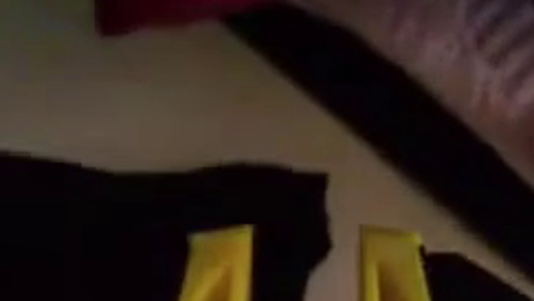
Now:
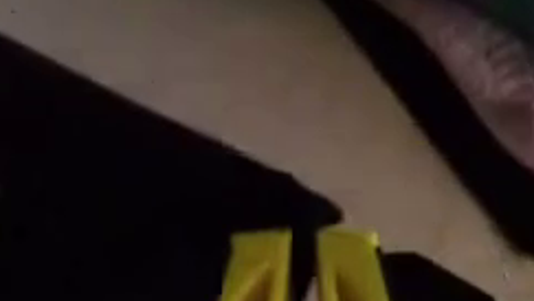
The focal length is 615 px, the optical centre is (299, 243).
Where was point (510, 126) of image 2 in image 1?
out of view
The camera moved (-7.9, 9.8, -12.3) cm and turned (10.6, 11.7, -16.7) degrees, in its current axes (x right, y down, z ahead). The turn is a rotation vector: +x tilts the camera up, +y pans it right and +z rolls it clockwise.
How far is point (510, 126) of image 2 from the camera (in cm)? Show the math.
Match in image 1: out of view, so can't triangulate
Estimated depth ≈ 34.0 cm
